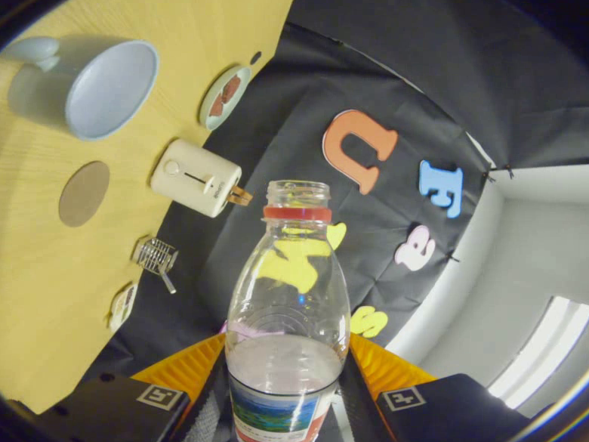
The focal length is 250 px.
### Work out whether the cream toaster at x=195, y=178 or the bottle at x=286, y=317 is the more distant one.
The cream toaster.

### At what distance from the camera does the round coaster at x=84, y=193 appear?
24.1 centimeters.

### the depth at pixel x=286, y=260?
9.8 centimeters.

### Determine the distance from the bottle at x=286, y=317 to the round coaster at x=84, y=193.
32.8 centimeters.

